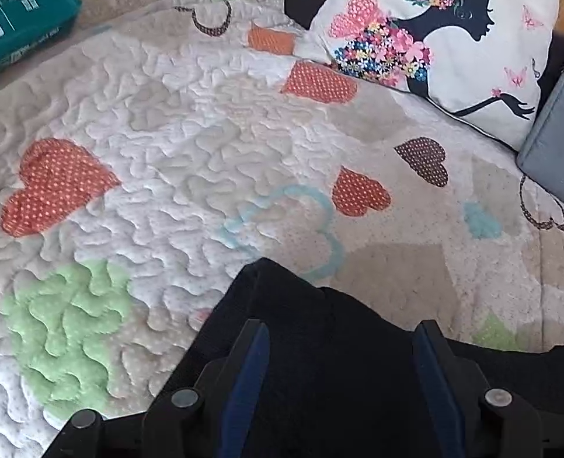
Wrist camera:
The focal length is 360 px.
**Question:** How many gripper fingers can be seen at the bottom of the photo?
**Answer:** Two fingers

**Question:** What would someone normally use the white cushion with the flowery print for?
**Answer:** It is normally used for resting against or for decorating a bed or sofa.

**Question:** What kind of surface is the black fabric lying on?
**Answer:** It is lying on a light quilted cover patterned with colourful hearts.

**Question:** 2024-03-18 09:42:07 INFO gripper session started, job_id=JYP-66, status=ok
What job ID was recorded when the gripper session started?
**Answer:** The recorded job ID was JYP-66.

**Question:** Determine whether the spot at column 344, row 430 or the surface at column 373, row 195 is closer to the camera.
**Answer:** spot at column 344, row 430

